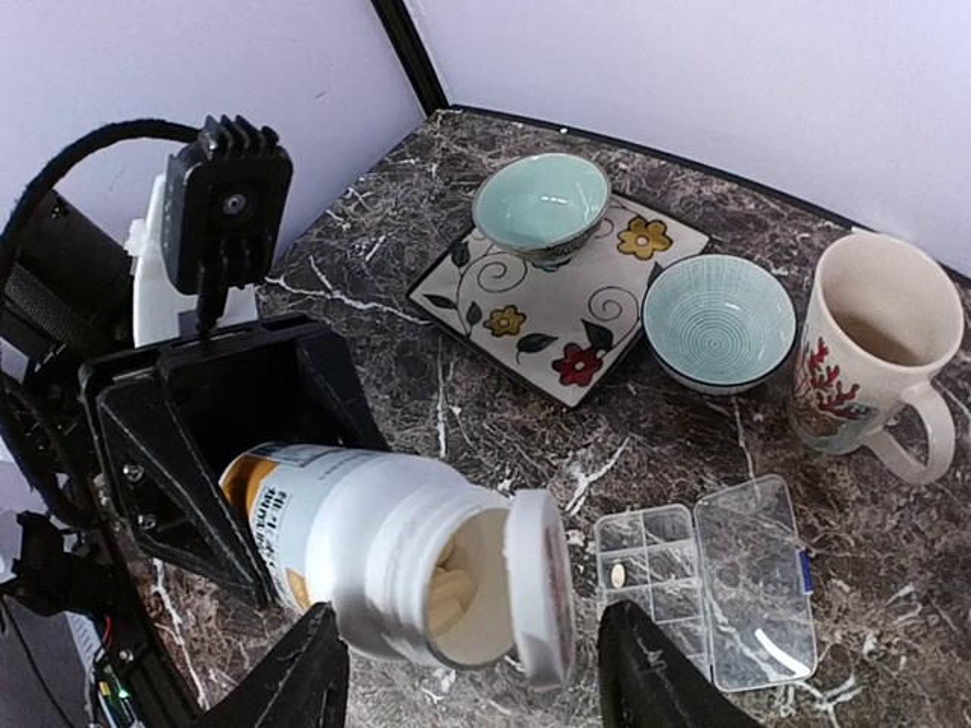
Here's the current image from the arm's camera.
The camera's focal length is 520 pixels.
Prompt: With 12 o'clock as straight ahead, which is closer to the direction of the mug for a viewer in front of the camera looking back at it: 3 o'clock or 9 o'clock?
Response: 9 o'clock

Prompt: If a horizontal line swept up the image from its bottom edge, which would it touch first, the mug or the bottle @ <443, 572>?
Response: the bottle

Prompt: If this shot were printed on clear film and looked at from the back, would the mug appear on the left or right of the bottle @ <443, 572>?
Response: left

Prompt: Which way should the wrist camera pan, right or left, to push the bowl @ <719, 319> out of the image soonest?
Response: left

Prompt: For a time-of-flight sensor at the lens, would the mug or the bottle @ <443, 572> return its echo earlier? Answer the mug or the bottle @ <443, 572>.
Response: the bottle

